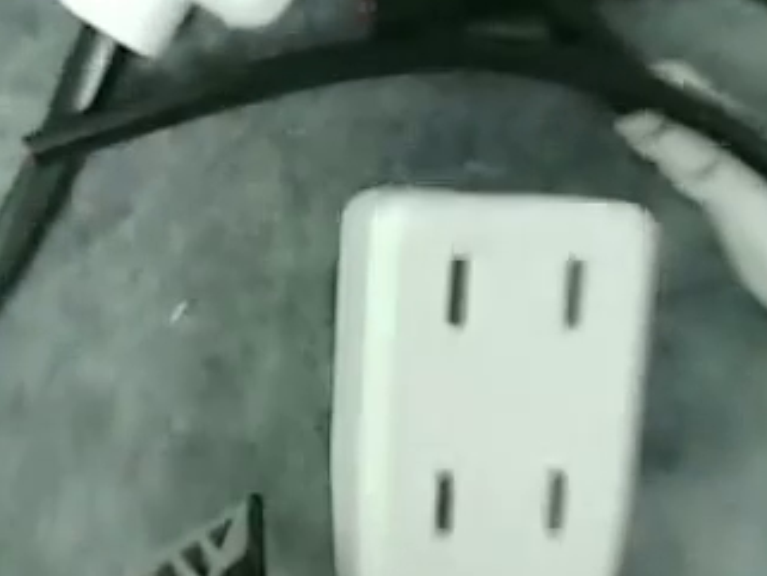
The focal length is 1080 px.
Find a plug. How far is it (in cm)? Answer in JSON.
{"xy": [491, 311], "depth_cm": 9.5}
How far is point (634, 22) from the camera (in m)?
0.113
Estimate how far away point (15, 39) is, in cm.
10.2
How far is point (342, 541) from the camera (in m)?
0.107
